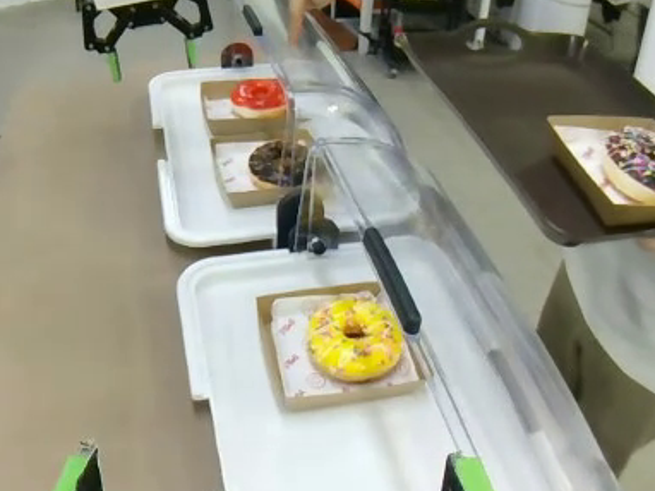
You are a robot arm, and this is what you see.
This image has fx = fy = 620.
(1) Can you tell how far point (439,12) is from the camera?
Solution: Around 125.1 in.
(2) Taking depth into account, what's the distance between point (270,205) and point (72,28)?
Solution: About 129.2 in apart.
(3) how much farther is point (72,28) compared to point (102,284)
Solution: Point (72,28) sits 108.7 in further back.
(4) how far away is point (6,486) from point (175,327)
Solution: About 9.3 in.
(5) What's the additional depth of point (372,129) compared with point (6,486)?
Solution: 6.7 in, approximately.
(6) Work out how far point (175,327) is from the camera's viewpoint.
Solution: Close to 24.6 in.
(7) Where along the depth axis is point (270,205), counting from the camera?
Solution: Depth: 30.3 in.
